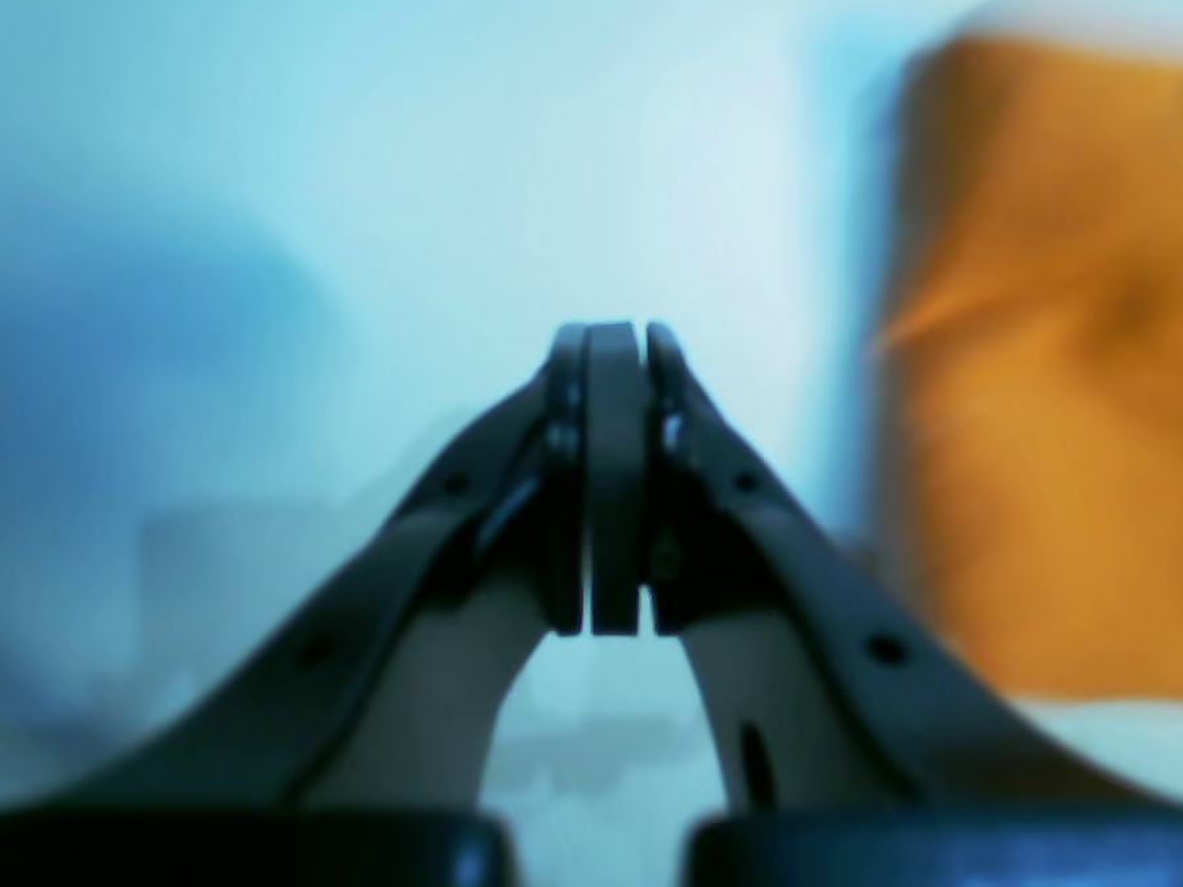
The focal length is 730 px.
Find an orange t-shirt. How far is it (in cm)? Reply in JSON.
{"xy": [1155, 382], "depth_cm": 18.4}
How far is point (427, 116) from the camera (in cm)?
17.3
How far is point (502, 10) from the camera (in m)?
0.17
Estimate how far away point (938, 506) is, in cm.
17.7
